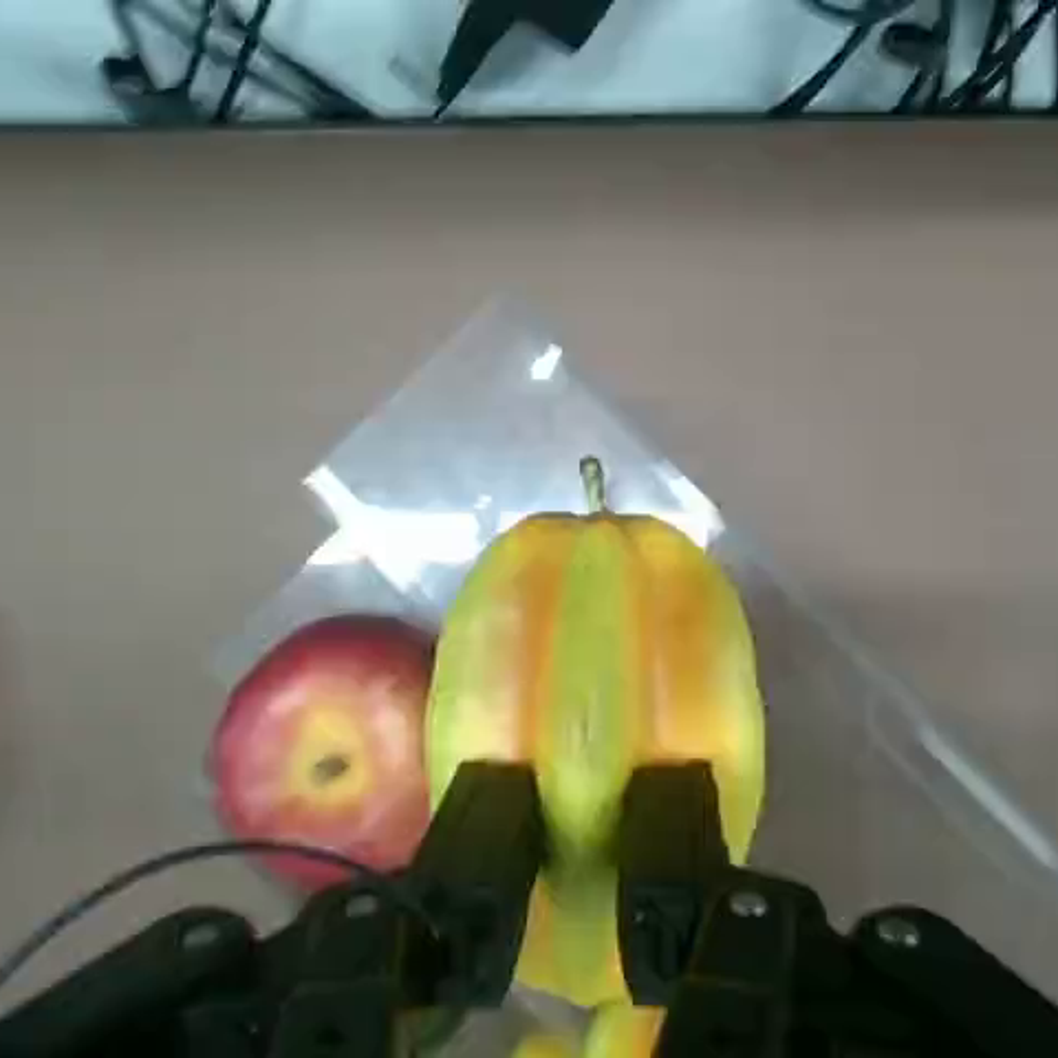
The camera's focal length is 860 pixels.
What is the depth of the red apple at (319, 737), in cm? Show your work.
Actual span ≈ 5.8 cm
Edge pixels: (316, 845), (323, 621)
Span in pixels = √((323 - 316)² + (845 - 621)²) = 224 px
Depth = focal length · actual span / span in pixels = 860 · 5.8 / 224 = 22.3 cm
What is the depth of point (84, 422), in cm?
38.3
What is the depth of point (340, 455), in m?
0.234
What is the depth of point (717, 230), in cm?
37.4
